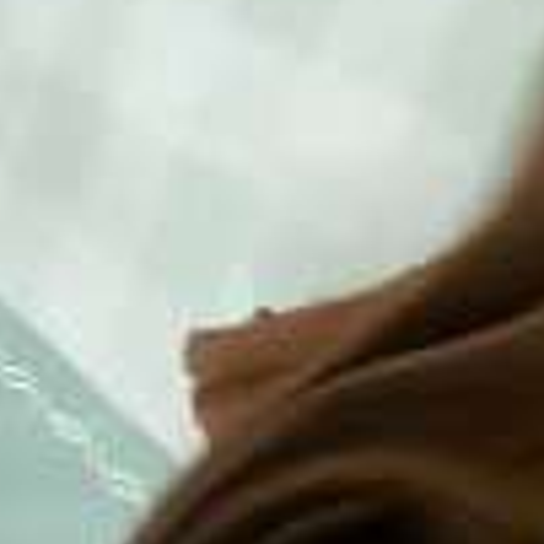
**Question:** Is the spot at column 29, row 153 farther from the camera than the spot at column 331, row 277, or is it the other way around?
**Answer:** the spot at column 29, row 153

**Question:** What's the camera's distance to the spot at column 406, row 8? A rough figure will do.
**Answer:** around 32 cm

**Question:** how far away is the spot at column 406, row 8 from the spot at column 180, row 2
A rough figure will do.
**Answer:** around 8 cm

**Question:** Tell me how far into the scene the spot at column 175, row 110 sits, measured from the camera. A rough figure will do.
**Answer:** around 37 cm

**Question:** Tell me the distance between the camera and the spot at column 180, row 2. A rough figure will do.
**Answer:** around 37 cm

**Question:** Give me the direct distance from the spot at column 83, row 234 to the spot at column 175, row 110. A rough figure will do.
**Answer:** around 5 cm

